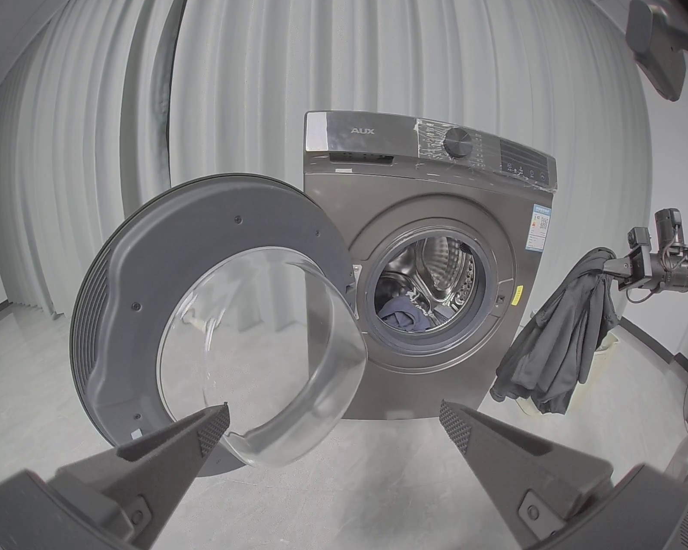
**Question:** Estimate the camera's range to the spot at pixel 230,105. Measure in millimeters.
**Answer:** 778 millimeters or so.

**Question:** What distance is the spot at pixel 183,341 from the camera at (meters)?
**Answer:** Its depth is about 0.187 meters.

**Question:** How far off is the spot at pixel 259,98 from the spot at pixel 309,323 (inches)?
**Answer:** Straight line: 38.0 inches.

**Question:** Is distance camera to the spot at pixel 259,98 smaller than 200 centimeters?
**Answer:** Yes.

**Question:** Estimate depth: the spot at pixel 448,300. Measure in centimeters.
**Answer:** That's 83.6 centimeters.

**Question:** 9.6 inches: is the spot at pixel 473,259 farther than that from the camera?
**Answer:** Yes.

